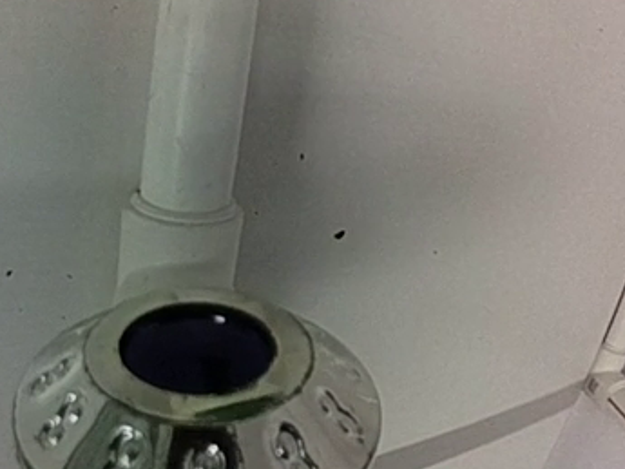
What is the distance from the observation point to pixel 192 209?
0.161 meters

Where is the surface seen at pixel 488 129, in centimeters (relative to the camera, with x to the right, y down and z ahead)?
(7.8, -4.6, 26.5)

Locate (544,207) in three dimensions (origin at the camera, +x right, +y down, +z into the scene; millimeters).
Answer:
(124, -15, 319)

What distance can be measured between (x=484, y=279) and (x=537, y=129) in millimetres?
79

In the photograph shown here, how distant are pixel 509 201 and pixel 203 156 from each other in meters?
0.186

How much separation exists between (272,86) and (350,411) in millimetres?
143

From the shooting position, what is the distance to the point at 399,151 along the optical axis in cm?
23.7

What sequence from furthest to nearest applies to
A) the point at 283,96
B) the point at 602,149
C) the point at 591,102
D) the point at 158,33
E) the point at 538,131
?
the point at 602,149
the point at 591,102
the point at 538,131
the point at 283,96
the point at 158,33

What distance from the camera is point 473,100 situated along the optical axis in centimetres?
25.2

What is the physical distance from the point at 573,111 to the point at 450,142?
0.318 feet

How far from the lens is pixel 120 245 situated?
167mm

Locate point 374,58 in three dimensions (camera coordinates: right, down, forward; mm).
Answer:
(23, -61, 213)

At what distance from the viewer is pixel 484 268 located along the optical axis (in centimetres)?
30.5

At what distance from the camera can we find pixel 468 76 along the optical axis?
245 mm

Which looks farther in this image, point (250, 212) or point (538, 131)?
point (538, 131)

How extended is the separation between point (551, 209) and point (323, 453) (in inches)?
11.61

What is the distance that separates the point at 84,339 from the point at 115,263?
12.1cm

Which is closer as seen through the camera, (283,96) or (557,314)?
(283,96)

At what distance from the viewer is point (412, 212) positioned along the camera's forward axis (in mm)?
255

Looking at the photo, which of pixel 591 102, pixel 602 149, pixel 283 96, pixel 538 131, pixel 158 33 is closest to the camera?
pixel 158 33

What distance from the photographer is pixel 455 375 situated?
0.332m

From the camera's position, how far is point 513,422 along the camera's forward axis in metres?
0.411

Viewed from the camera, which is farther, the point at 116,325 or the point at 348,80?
the point at 348,80
